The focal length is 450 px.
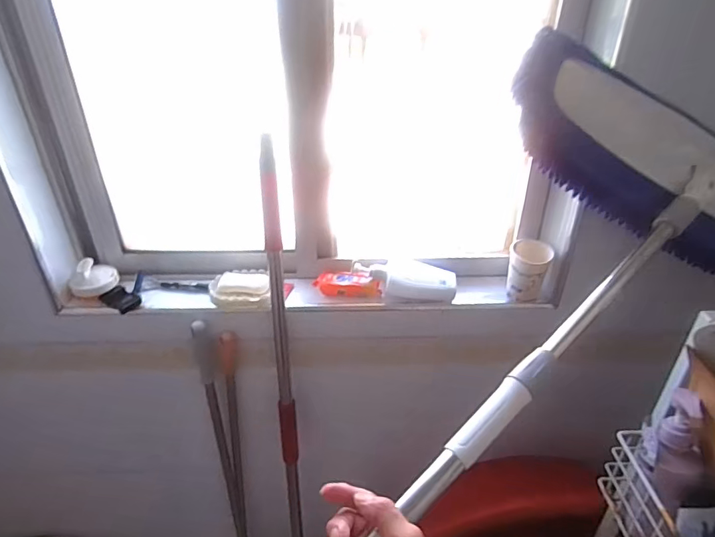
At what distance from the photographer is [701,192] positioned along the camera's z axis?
0.598 meters

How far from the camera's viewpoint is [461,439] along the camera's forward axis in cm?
43.2

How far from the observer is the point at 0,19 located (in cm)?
63.9

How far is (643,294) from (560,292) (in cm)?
12.9

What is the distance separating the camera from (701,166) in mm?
594

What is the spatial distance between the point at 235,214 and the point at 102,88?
33.0 centimetres

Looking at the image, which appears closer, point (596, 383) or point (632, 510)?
point (632, 510)

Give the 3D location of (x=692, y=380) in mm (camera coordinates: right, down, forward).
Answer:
(427, 143, 570)

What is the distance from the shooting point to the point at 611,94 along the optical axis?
1.821 ft

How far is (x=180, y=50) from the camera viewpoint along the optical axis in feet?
2.666

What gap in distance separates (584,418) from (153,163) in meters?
0.928

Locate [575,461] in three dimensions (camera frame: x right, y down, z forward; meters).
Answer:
(0.401, 0.355, 0.822)

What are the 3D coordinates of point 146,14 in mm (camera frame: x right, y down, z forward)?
(-356, -428, 754)

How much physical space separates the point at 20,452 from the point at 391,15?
132.3 centimetres

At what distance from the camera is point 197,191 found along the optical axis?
90.3 cm

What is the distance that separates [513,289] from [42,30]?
0.834 m

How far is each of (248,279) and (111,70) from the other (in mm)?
408

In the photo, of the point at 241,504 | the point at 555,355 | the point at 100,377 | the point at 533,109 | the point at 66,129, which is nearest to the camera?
the point at 555,355

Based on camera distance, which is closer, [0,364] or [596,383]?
[596,383]

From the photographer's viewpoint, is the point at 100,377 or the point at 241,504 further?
the point at 100,377

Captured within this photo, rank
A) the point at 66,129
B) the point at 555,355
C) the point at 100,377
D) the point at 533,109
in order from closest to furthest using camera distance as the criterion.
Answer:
1. the point at 555,355
2. the point at 533,109
3. the point at 66,129
4. the point at 100,377

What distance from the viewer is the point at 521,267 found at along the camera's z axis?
748 mm

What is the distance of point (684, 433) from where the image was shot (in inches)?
22.01
